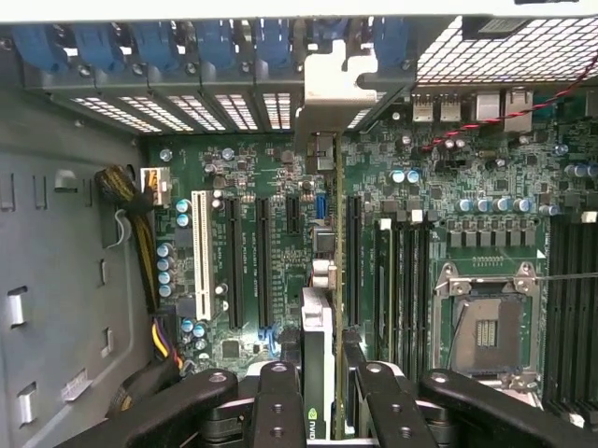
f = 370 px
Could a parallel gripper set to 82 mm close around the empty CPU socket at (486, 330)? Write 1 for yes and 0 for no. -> 1
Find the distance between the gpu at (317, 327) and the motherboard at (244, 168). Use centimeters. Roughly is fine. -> approximately 14 cm
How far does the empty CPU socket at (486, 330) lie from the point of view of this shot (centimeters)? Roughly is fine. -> approximately 26 cm
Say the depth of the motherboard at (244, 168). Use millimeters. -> approximately 249 mm
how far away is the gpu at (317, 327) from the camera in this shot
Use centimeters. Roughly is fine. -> approximately 13 cm
